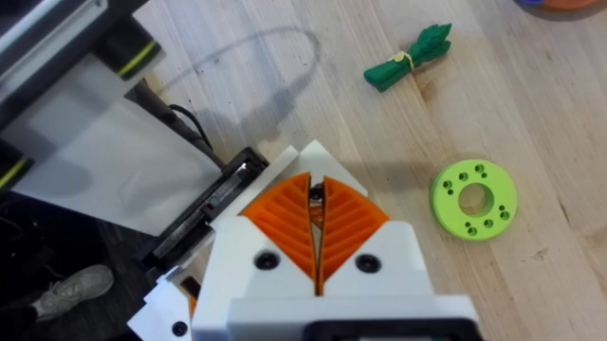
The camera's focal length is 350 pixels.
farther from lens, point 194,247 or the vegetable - the vegetable
